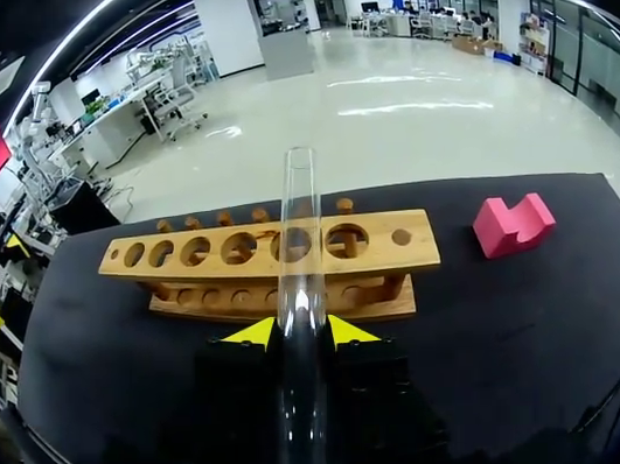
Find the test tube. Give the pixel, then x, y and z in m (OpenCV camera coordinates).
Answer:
[297,238], at (-0.006, 0.003, 0.114)

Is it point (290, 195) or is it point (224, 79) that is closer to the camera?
point (290, 195)

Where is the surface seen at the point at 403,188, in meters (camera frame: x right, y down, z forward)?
(0.102, -0.048, 0.253)

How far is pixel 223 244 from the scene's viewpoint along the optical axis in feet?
0.443

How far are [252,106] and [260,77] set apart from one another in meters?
1.390

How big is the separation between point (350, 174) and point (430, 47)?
16.109 ft

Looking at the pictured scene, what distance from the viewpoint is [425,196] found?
0.242m

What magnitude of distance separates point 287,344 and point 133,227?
32.3 centimetres

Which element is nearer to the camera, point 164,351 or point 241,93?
point 164,351

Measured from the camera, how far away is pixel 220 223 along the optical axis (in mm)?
167

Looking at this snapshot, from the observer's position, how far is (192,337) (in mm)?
185

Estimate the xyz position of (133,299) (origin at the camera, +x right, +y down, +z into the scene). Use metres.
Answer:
(-0.198, 0.076, 0.218)

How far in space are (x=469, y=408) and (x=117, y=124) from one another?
13.226ft

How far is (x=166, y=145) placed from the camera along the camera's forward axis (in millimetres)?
2444

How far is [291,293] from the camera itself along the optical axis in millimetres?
102

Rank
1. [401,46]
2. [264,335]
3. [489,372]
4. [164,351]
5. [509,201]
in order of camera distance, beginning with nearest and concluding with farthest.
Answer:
1. [264,335]
2. [489,372]
3. [164,351]
4. [509,201]
5. [401,46]

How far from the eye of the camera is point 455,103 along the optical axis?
2.045m

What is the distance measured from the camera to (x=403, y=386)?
64 millimetres
